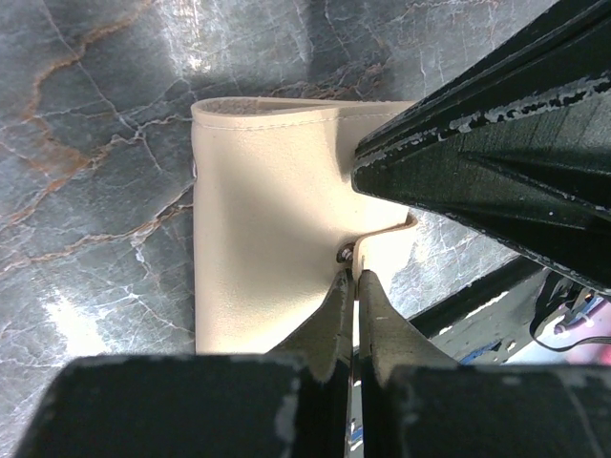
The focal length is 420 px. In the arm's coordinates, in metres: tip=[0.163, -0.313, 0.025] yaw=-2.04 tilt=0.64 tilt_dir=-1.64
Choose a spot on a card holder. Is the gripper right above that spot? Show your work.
Card holder: at (256, 219)
Going straight down, the gripper lands at: (328, 252)
Offset right in the picture ≈ -0.030 m
Offset up in the picture ≈ 0.034 m
Picture right, in the arm's axes = (cos(yaw), sin(yaw)) = (cos(-2.04), sin(-2.04)) = (-0.452, -0.892)
Picture up, in the arm's axes = (-sin(yaw), cos(yaw)) = (0.892, -0.452)
Move = offset right · picture right + offset up · picture up = -0.030 · (-0.452, -0.892) + 0.034 · (0.892, -0.452) = (0.044, 0.011) m
Goal = tip + move = (0.163, -0.313) + (0.044, 0.011) = (0.207, -0.302) m
Distance to move = √(0.044² + 0.011²) = 0.045 m
Lined up (within 0.02 m)? 0.045 ≥ 0.02, so no
